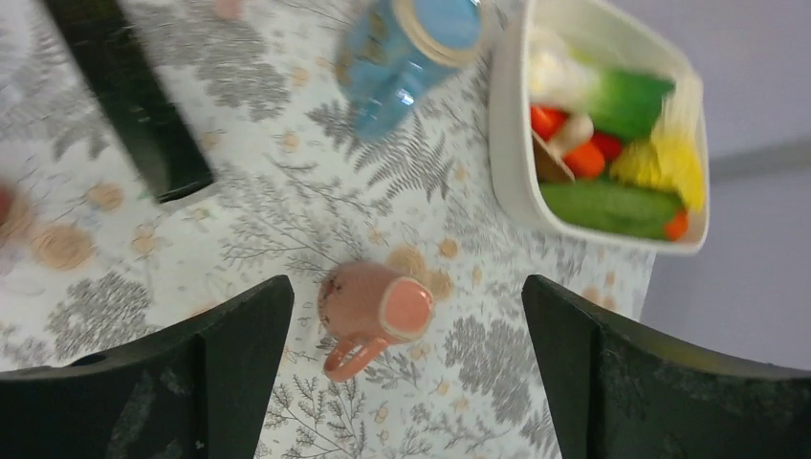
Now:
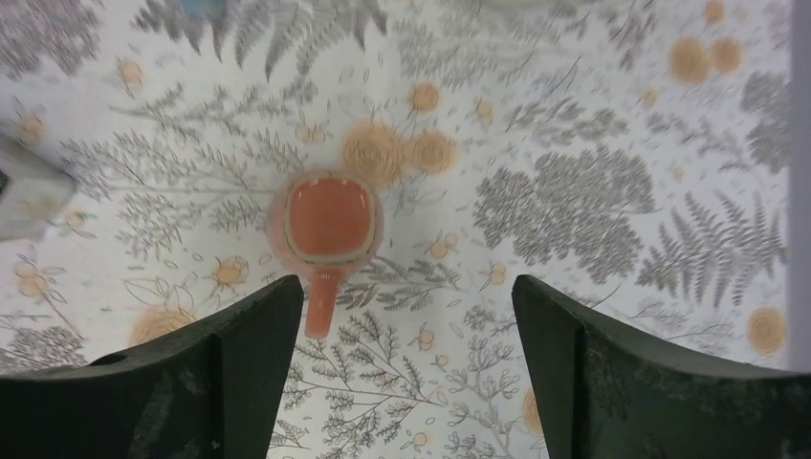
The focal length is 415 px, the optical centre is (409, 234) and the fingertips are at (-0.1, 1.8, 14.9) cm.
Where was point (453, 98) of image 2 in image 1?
[464, 257]
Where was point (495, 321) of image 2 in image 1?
[429, 421]
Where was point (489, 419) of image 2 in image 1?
out of view
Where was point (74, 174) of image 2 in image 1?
[217, 183]
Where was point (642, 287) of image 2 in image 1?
[522, 437]
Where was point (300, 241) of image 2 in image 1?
[386, 314]
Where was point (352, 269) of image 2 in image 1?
[393, 343]
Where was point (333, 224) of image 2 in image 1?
[403, 309]
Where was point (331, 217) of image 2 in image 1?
[405, 305]
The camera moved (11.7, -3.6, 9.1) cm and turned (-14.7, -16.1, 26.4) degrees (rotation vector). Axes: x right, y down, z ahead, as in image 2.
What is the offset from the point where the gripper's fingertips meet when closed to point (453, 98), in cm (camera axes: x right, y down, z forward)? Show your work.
Same point in image 1: (464, 257)
Lens distortion: small
Without the rotation = (464, 257) rotated by (14.7, 16.1, -26.4) degrees = (570, 91)
Parallax in x = 570 - 453 = 117 px
Pixels from centre = 570 - 409 = 161 px
Depth = (focal length × move right - pixels from centre × move ahead) / parallax = (415 × 11.7 - 161 × 9.1) / 117 = (4855.5 - 1465.1) / 117 = 3390.4 / 117 = 29.0 cm
Right of the camera = (x - centre x) × depth / focal length = (453 - 409) × 29.0 / 415 = 3.1 cm
Down from the camera = (y - centre y) × depth / focal length = (98 - 234) × 29.0 / 415 = -9.5 cm
From the fingertips = (right, down, depth) - fingertips = (3.1, -9.5, 29.0) - (-0.1, 1.8, 14.9) = (3.2, -11.3, 14.1) cm
Between the fingers? no
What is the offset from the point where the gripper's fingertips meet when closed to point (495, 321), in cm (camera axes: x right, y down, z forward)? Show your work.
Same point in image 1: (429, 421)
Lens distortion: small
Without the rotation = (429, 421) rotated by (14.7, 16.1, -26.4) degrees = (601, 262)
Parallax in x = 601 - 495 = 106 px
Pixels from centre = 601 - 409 = 192 px
Depth = (focal length × move right - pixels from centre × move ahead) / parallax = (415 × 11.7 - 192 × 9.1) / 106 = (4855.5 - 1747.2) / 106 = 3108.3 / 106 = 29.3 cm
Right of the camera = (x - centre x) × depth / focal length = (495 - 409) × 29.3 / 415 = 6.1 cm
Down from the camera = (y - centre y) × depth / focal length = (321 - 234) × 29.3 / 415 = 6.1 cm
From the fingertips = (right, down, depth) - fingertips = (6.1, 6.1, 29.3) - (-0.1, 1.8, 14.9) = (6.2, 4.3, 14.4) cm
Between the fingers? no
